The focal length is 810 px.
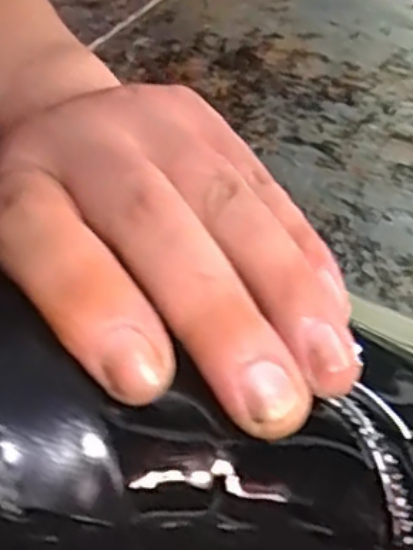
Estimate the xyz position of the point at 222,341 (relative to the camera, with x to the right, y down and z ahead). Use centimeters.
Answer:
(0.3, 1.3, 17.4)

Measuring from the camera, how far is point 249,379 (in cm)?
17.4

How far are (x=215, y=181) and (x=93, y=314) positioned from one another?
0.056 metres

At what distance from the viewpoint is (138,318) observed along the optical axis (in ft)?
0.536

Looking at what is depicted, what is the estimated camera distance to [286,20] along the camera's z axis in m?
0.570

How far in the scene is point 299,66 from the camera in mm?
533

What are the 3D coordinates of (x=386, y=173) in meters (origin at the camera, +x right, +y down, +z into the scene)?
(0.106, -0.060, 0.470)

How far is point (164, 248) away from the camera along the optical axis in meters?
0.176

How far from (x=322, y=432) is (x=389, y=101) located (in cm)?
35.1

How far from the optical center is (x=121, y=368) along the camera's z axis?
0.161 meters

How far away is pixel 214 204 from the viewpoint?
0.194 meters

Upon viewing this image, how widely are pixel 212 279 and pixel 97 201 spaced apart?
0.108 feet

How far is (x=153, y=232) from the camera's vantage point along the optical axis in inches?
6.96

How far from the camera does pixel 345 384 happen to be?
0.612 ft

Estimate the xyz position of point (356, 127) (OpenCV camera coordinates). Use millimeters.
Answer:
(94, -92, 494)
